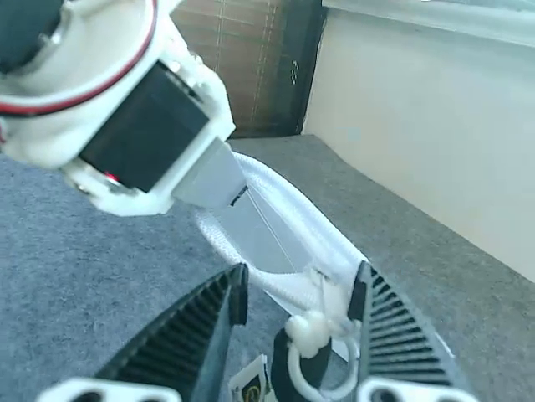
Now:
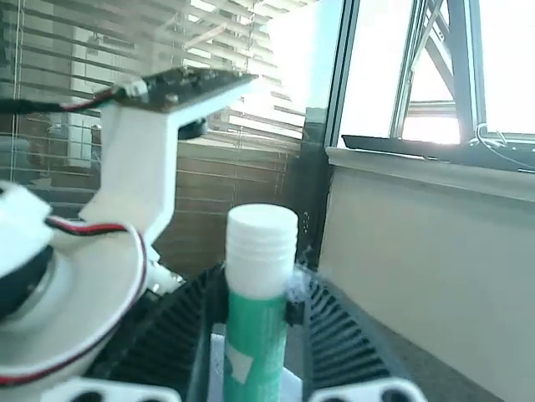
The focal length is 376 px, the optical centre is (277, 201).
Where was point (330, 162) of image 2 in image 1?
[324, 3]
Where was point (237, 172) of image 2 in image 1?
[222, 10]
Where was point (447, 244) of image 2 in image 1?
[433, 92]
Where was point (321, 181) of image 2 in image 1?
[312, 26]
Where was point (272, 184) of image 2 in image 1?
[260, 28]
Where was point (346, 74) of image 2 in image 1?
out of view
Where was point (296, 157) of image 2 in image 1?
out of view
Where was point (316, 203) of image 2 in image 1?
[306, 52]
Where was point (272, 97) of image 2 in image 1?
out of view
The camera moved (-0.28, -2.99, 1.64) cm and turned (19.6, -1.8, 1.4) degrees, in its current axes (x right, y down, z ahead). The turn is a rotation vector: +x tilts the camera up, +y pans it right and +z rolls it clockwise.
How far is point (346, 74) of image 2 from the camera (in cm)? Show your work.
Match in image 1: out of view, so can't triangulate
Estimated depth ≈ 71.8 cm
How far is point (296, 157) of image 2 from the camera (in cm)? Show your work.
Match in image 1: out of view, so can't triangulate
Estimated depth ≈ 71.8 cm
